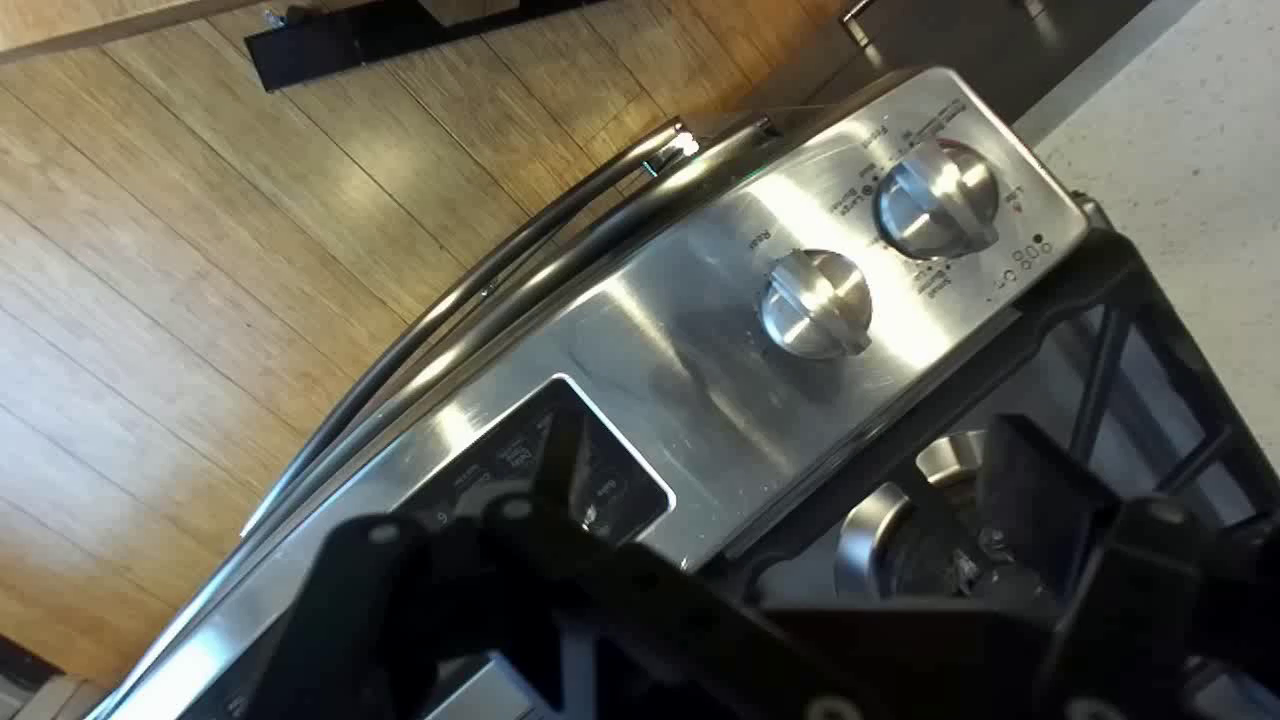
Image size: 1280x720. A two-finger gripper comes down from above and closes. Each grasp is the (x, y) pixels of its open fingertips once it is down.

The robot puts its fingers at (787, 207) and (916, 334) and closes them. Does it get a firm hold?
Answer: No

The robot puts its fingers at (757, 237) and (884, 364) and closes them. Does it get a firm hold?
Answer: Yes

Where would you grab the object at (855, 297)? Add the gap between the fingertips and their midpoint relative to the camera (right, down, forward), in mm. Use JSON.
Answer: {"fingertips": [[809, 207], [819, 397]], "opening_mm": 88, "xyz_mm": [79, -28, 342]}

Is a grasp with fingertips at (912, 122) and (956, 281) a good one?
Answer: Yes

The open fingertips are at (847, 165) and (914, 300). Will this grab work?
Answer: No

